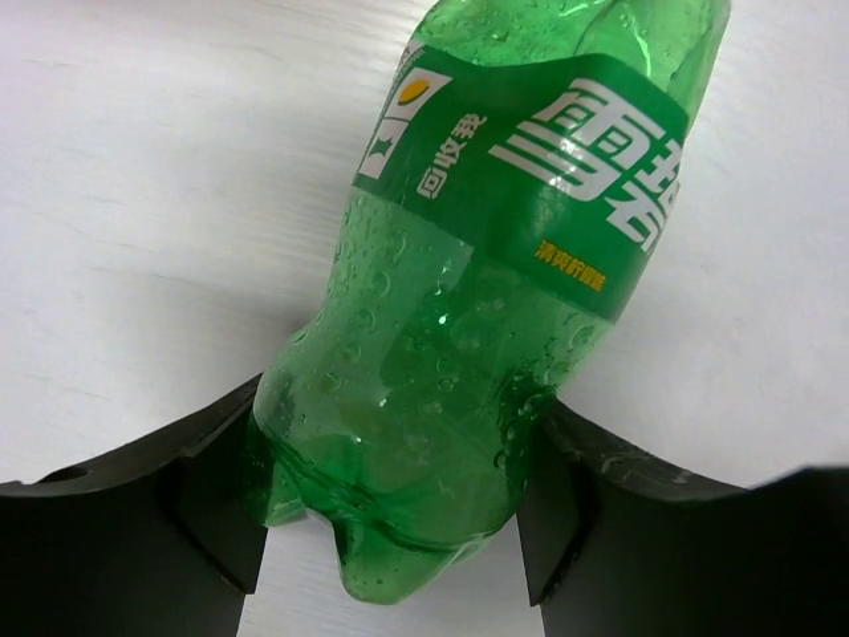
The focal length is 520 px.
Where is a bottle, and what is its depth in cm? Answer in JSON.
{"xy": [514, 191], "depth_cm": 8.2}
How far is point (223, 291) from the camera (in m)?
0.150
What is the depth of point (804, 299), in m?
0.136
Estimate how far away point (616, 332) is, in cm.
14.4
